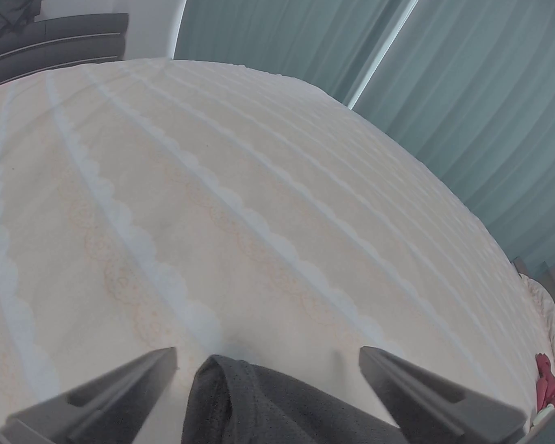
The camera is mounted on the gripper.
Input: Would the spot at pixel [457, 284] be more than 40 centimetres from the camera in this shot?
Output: no
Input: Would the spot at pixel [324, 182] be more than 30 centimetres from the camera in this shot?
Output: no
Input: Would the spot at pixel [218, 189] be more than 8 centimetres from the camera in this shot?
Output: yes
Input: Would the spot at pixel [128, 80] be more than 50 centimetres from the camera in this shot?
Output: no
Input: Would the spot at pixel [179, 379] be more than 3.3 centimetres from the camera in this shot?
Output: yes
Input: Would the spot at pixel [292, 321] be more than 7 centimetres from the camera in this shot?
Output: yes
